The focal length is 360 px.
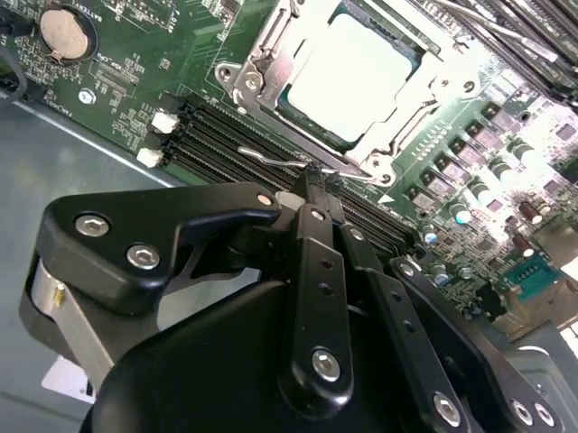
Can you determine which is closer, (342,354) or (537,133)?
(342,354)

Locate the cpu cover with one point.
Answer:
[397, 114]

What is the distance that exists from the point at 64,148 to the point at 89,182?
20 millimetres

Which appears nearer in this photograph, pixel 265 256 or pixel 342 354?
pixel 342 354

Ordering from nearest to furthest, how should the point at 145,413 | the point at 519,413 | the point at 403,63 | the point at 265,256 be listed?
the point at 145,413
the point at 519,413
the point at 265,256
the point at 403,63

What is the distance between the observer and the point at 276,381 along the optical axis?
0.063 m

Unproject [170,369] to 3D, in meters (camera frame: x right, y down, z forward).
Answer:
(-0.019, 0.025, 0.057)

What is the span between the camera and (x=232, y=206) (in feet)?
0.339

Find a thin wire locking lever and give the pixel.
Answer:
[291,163]

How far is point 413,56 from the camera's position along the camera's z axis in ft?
0.485

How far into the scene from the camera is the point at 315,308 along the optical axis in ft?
0.245

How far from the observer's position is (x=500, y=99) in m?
0.160

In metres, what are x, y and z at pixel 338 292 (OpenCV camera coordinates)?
(0.012, 0.018, 0.084)

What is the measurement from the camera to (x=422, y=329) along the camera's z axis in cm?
8.4

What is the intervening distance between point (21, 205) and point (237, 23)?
16.3 centimetres

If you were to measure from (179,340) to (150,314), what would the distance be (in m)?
0.015

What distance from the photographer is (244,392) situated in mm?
59

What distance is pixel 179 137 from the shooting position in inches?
6.75

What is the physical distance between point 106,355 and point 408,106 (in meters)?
0.148
